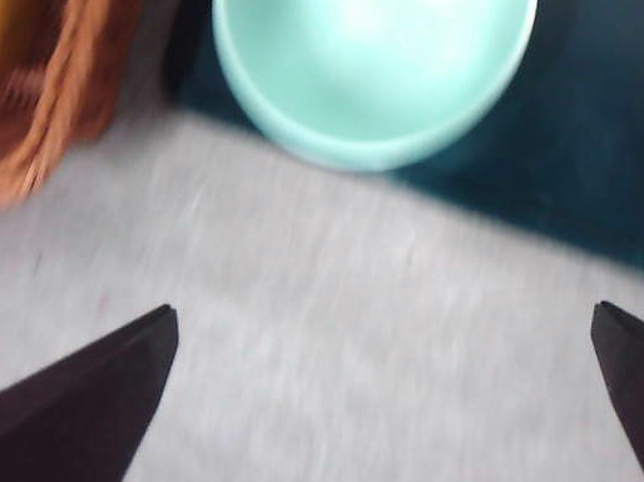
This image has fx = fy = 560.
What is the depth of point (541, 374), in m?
0.244
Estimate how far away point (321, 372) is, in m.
0.263
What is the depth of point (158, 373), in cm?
11.4
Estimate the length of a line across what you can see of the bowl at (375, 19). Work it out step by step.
Real size ≈ 11.7 cm
Opposite edges: (213, 29), (531, 29)
Size in the image = 531 − 213 = 318 px
